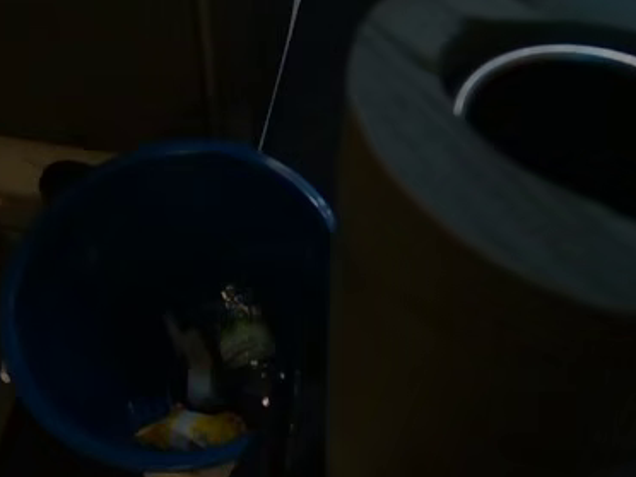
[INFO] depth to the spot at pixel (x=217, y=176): 632mm
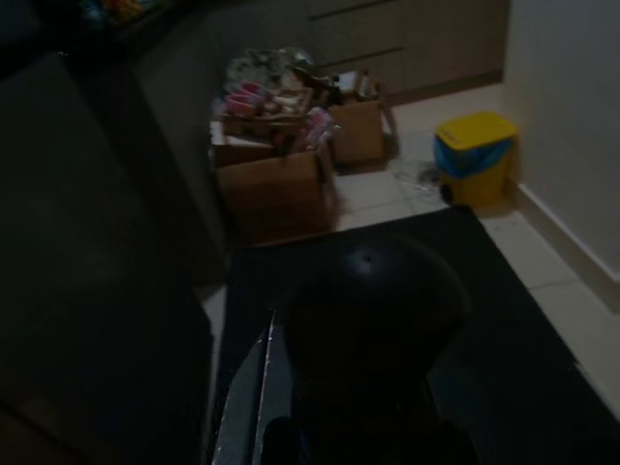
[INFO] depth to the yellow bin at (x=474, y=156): 1169mm
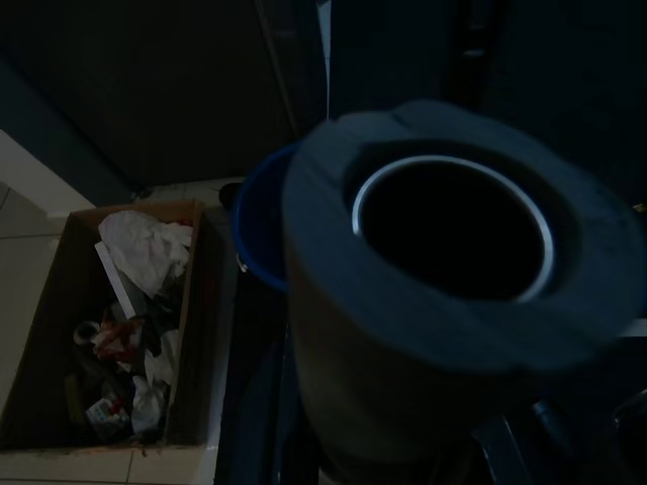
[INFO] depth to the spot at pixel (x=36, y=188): 850mm
